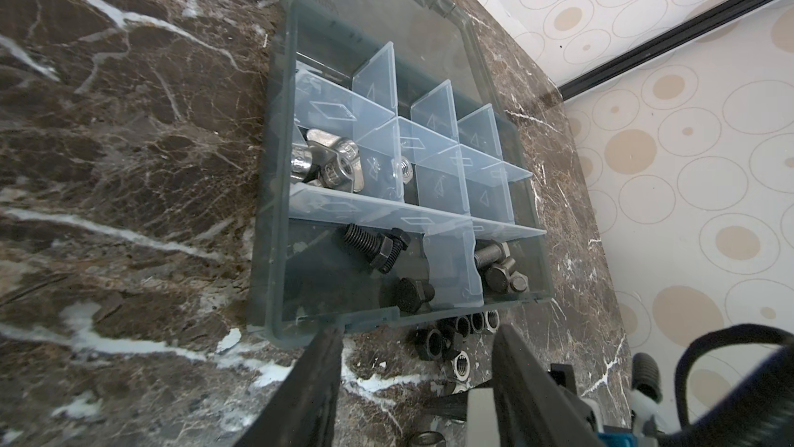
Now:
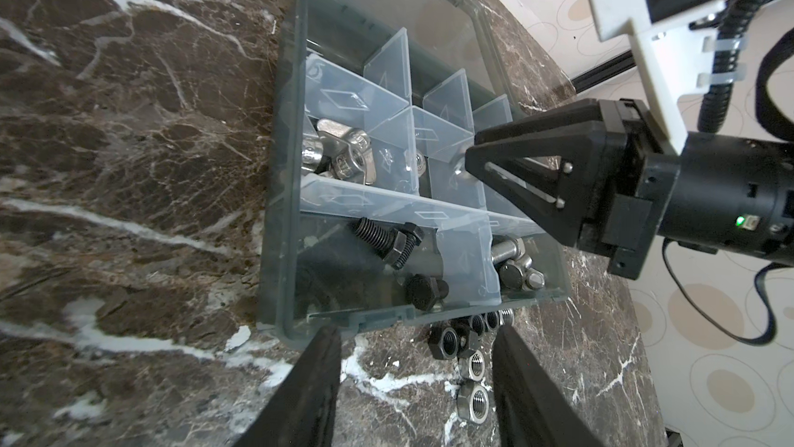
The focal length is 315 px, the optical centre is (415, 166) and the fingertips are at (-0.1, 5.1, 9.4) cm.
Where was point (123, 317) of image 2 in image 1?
[118, 321]
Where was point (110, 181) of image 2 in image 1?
[106, 190]
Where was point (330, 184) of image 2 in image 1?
[318, 192]
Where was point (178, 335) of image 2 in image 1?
[171, 338]
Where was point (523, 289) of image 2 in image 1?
[508, 292]
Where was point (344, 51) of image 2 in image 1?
[333, 64]
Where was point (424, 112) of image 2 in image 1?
[410, 123]
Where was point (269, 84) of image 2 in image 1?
[260, 96]
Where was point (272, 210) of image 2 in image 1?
[263, 217]
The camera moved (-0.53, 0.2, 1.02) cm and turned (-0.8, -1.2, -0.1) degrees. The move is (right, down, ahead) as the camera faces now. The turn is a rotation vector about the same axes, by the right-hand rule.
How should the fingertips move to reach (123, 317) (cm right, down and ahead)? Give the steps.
Match in image 1: (118, 321)
Lens distortion: small
Without the rotation = (118, 321) rotated by (0.8, 1.2, 0.1) degrees = (132, 312)
Shift in x = 132 - 123 = 9 px, too small to triangulate
Depth ≈ 13.1 cm
Right of the camera ≈ -12.3 cm
Down from the camera ≈ 5.9 cm
From the fingertips = (right, down, depth) - fingertips = (-12.3, 5.9, 13.1) - (-0.1, 5.1, 9.4) = (-12.2, 0.8, 3.7) cm
If I closed now, would that point be between the fingertips? no
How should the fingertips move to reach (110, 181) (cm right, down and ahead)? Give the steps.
Match in image 1: (106, 190)
Lens distortion: small
Without the rotation = (106, 190) rotated by (0.8, 1.2, 0.1) degrees = (119, 185)
Shift in x = 119 - 110 = 9 px, too small to triangulate
Depth ≈ 14.1 cm
Right of the camera ≈ -13.8 cm
Down from the camera ≈ 0.6 cm
From the fingertips = (right, down, depth) - fingertips = (-13.8, 0.6, 14.1) - (-0.1, 5.1, 9.4) = (-13.7, -4.5, 4.7) cm
If I closed now, would that point be between the fingertips? no
